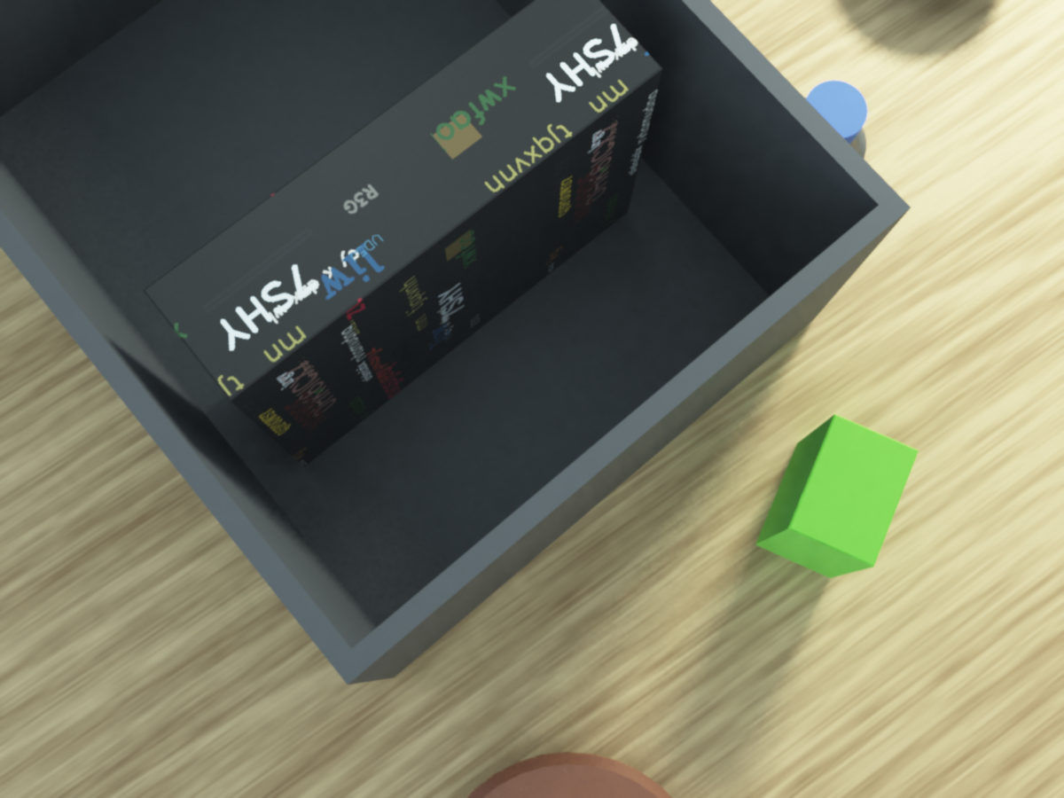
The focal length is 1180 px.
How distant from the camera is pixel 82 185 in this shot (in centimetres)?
66.8

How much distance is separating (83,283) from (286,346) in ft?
0.516

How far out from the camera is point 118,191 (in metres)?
0.668

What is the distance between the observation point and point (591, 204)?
602 mm

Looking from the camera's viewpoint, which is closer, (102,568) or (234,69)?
(102,568)

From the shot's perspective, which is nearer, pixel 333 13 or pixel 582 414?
pixel 582 414

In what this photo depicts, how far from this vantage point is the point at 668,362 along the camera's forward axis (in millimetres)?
649

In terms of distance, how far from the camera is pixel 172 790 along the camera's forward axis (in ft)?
1.972

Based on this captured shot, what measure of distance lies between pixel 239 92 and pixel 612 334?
0.846 feet

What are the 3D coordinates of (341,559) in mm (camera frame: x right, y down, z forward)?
(-101, 85, 624)

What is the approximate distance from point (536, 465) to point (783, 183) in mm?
198

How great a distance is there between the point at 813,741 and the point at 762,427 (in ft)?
0.547

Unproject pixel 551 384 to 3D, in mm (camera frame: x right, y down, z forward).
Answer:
(10, -8, 646)

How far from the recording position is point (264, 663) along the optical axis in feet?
2.018

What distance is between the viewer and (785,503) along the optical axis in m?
0.594

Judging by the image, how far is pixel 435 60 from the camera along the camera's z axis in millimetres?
687
